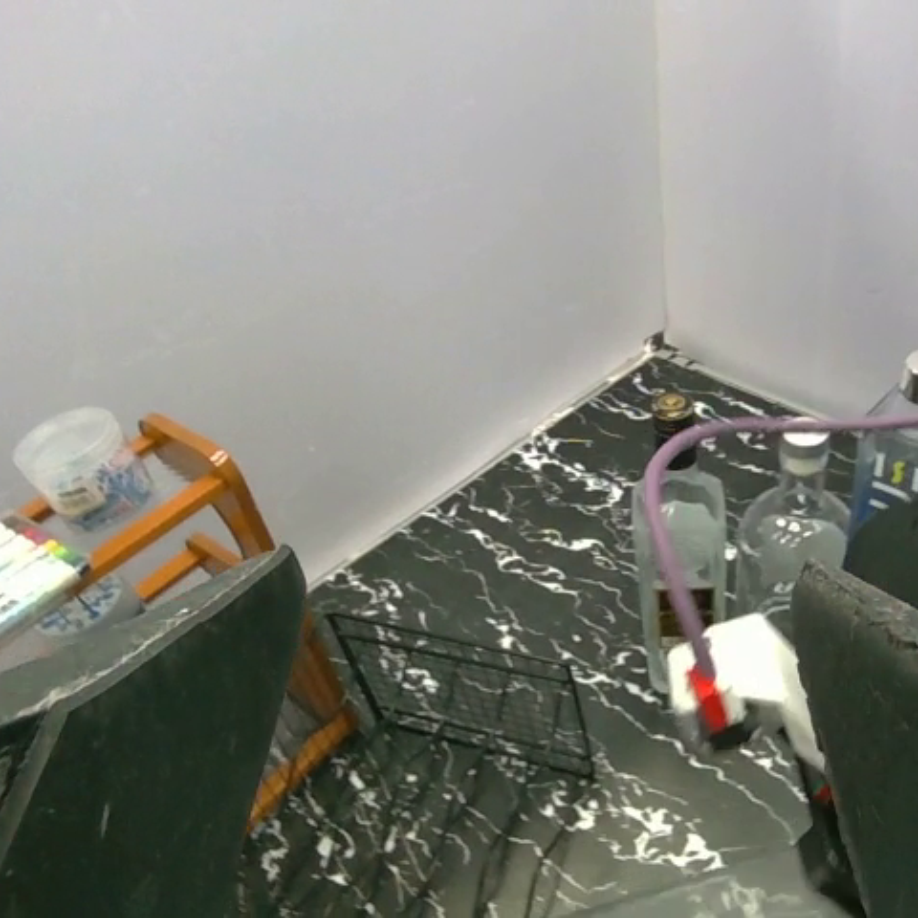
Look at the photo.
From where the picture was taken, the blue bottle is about 50.4 cm away.
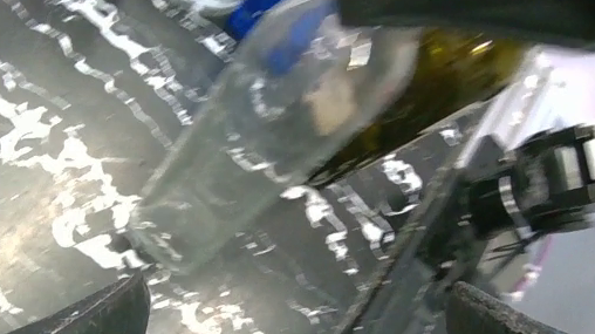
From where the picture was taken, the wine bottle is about 27.9 cm away.
